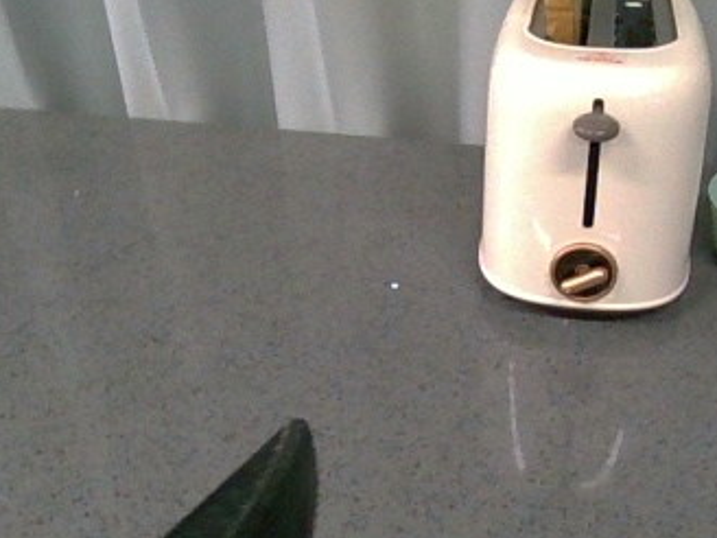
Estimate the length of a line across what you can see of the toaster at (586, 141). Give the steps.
Real span: about 12.4 cm
Edge pixels: (485, 132), (703, 152)
Span in pixels = sqrt((703 - 485)^2 + (152 - 132)^2) = 219 px
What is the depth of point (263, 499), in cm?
8.4
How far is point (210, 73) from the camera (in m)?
0.801
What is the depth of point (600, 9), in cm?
57.8
